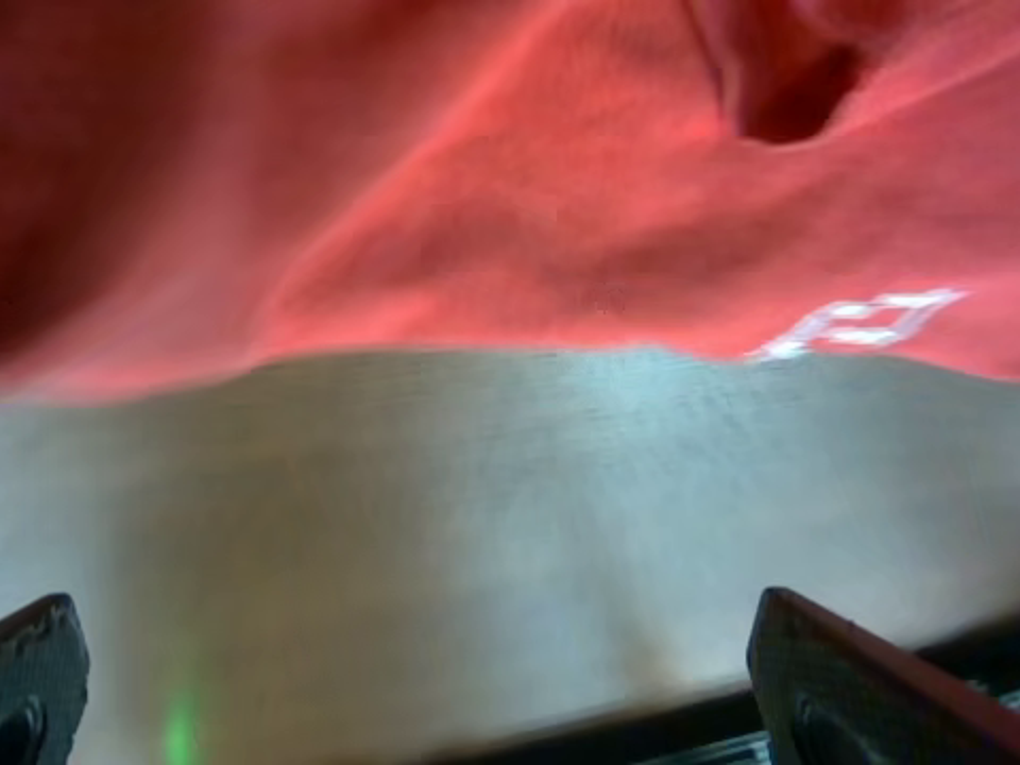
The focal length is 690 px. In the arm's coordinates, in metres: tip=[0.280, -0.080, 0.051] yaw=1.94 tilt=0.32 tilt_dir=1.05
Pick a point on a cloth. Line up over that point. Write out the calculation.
Cloth: at (168, 192)
Spot straight below the gripper: (357, 354)
Error right in the picture ≈ -0.028 m
Error up in the picture ≈ 0.040 m
Picture right, in the arm's axes = (cos(yaw), sin(yaw)) = (cos(1.94), sin(1.94)) = (-0.361, 0.933)
Picture up, in the arm's axes = (-sin(yaw), cos(yaw)) = (-0.933, -0.361)
Move = error right × picture right + error up × picture up = -0.028 × (-0.361, 0.933) + 0.040 × (-0.933, -0.361) = (-0.027, -0.041) m
Goal = tip + move = (0.280, -0.080) + (-0.027, -0.041) = (0.253, -0.121) m
Distance to move = √((-0.027)² + (-0.041)²) = 0.049 m
Lined up already (within 0.02 m)? 0.049 ≥ 0.02, so no
